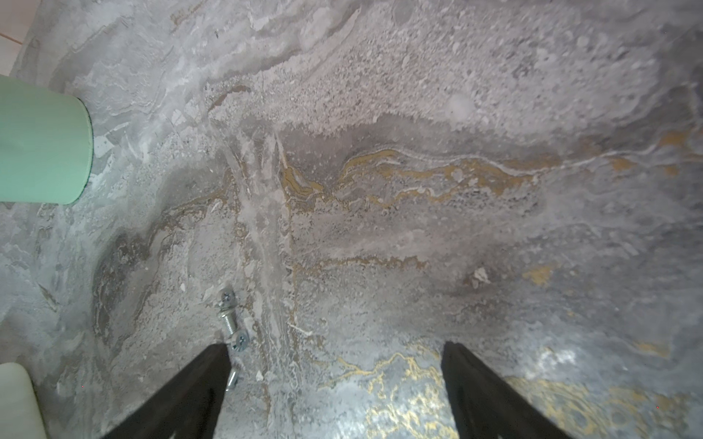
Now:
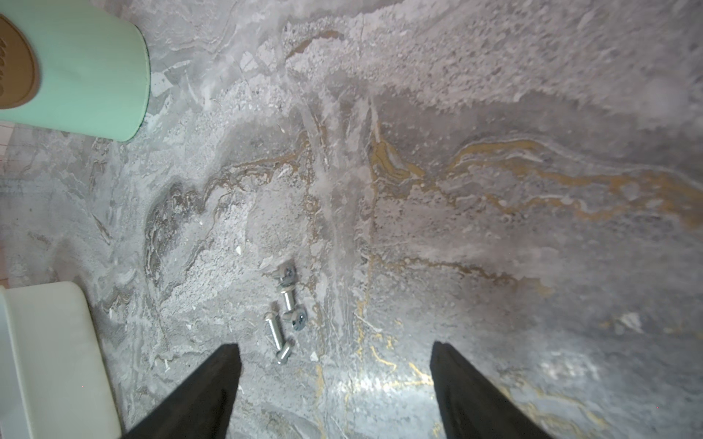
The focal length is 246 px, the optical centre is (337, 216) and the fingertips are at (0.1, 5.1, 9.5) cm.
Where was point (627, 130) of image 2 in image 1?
[446, 132]
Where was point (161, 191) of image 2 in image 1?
[107, 245]
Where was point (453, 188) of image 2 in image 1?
[345, 195]
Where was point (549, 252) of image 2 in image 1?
[418, 233]
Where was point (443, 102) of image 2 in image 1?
[327, 130]
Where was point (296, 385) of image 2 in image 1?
[246, 411]
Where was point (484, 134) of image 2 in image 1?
[359, 150]
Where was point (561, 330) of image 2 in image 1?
[439, 295]
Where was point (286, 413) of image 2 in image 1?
out of view
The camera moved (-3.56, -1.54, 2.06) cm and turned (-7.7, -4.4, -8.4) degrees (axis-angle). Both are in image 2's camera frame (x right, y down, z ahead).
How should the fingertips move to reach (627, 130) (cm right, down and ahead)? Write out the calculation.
Match in image 1: (446, 132)
Lens distortion: small
With the camera's turn undone = (446, 132) rotated by (7.7, 4.4, 8.4) degrees = (491, 109)
Shift in x = 491 - 627 = -136 px
Pixels from centre = 491 - 337 = 154 px
Depth = (focal length * move right - pixels from centre * move ahead) / shift = (246 * (-3.56) - 154 * 2.06) / (-136) = (-875.76 - 317.24) / (-136) = -1193 / (-136) = 8.8 cm
Right of the camera ~ 10.5 cm
Down from the camera ~ -2.8 cm
Offset = (right, down, depth) - fingertips = (10.5, -2.8, 8.8) - (0.1, 5.1, 9.5) = (10.4, -7.9, -0.7) cm
Would the fingertips close on that exact spot? no
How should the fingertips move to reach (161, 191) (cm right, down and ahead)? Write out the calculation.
Match in image 1: (107, 245)
Lens distortion: small
With the camera's turn undone = (107, 245) rotated by (7.7, 4.4, 8.4) degrees = (140, 181)
Shift in x = 140 - 161 = -21 px
Pixels from centre = 140 - 337 = -197 px
Depth = (focal length * move right - pixels from centre * move ahead) / shift = (246 * (-3.56) - (-197) * 2.06) / (-21) = (-875.76 - (-405.82)) / (-21) = -469.94 / (-21) = 22.4 cm
Right of the camera ~ -16.0 cm
Down from the camera ~ -2.1 cm
Offset = (right, down, depth) - fingertips = (-16.0, -2.1, 22.4) - (0.1, 5.1, 9.5) = (-16.1, -7.2, 12.9) cm
Would the fingertips close on that exact spot? no
